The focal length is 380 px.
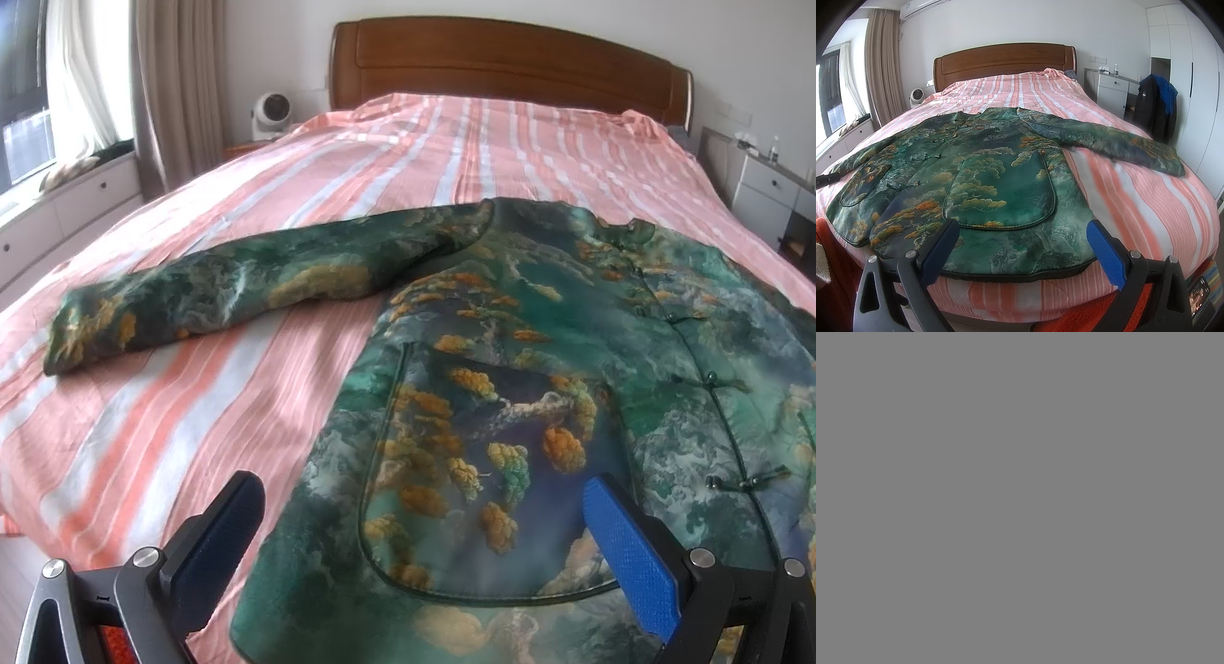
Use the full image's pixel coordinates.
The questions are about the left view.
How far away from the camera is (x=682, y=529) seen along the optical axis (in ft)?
0.450

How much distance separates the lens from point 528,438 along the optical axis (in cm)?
18.8

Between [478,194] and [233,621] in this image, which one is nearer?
[233,621]

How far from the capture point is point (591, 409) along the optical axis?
0.202 m

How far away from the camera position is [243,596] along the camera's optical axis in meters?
0.119

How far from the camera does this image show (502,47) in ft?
4.567

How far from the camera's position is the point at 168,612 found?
48 mm

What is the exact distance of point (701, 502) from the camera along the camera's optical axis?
0.148 metres

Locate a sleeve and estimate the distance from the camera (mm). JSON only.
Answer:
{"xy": [226, 290], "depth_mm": 314}

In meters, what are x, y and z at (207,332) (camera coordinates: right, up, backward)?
(-0.167, 0.003, -0.291)

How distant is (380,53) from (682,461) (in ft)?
6.548

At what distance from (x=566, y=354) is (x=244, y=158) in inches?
46.33

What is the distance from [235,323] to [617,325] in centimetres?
31.4

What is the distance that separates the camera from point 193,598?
5.8 cm

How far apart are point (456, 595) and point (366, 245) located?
28.3 cm

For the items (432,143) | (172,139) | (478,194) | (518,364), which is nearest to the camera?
(518,364)

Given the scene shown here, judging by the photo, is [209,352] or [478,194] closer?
[209,352]

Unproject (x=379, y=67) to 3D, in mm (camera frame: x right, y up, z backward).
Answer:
(-147, 1298, -1557)
